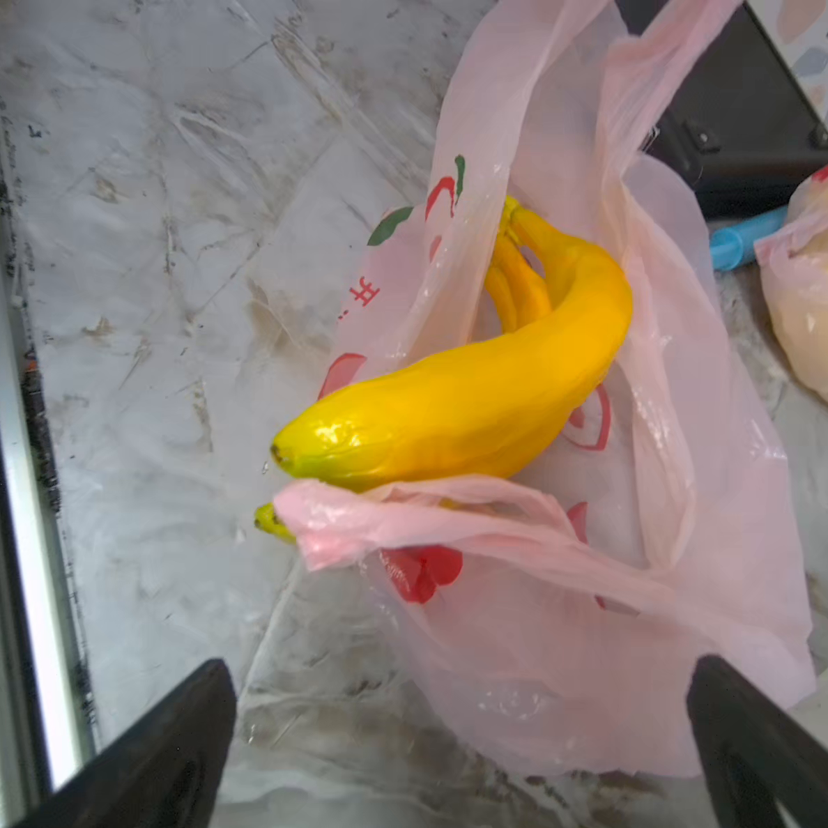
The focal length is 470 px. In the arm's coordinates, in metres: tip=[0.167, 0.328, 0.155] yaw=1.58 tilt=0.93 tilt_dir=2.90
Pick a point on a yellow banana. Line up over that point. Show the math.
Yellow banana: pixel (472, 410)
Going straight down, the gripper lands at: (370, 659)
Offset right in the image ≈ 0.007 m
Offset up in the image ≈ 0.064 m
Image right, in the arm's axes = (cos(yaw), sin(yaw)) = (cos(1.58), sin(1.58)) = (-0.009, 1.000)
Image up, in the arm's axes = (-sin(yaw), cos(yaw)) = (-1.000, -0.009)
Move = offset right · image right + offset up · image up = 0.007 · (-0.009, 1.000) + 0.064 · (-1.000, -0.009) = (-0.064, 0.006) m
New position = tip + move = (0.167, 0.328) + (-0.064, 0.006) = (0.103, 0.334) m
Distance to move = √((-0.064)² + 0.006²) = 0.064 m
Lined up before moving (within 0.02 m)? 0.064 ≥ 0.02, so no
